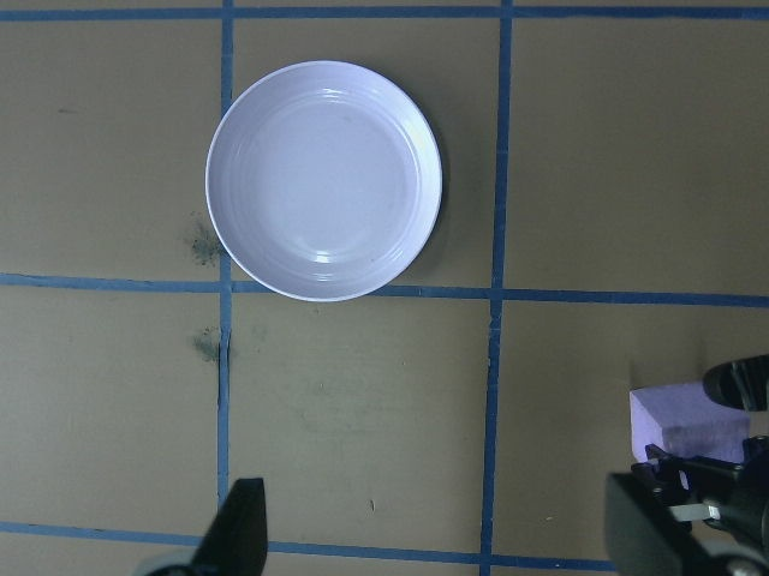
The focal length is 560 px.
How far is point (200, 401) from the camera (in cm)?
50.6
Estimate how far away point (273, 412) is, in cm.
50.2
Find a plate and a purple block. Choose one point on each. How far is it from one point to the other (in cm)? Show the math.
Plate: pixel (325, 162), depth ≈ 48.2 cm
Purple block: pixel (674, 417), depth ≈ 40.6 cm
Gap across the image ≈ 33.4 cm
Depth gap = 48.2 − 40.6 = 7.6 cm
Straight-line distance = √(gap across the image² + depth gap²) = √(33.4² + 7.6²) = 34.3 cm
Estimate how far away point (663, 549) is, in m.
0.113
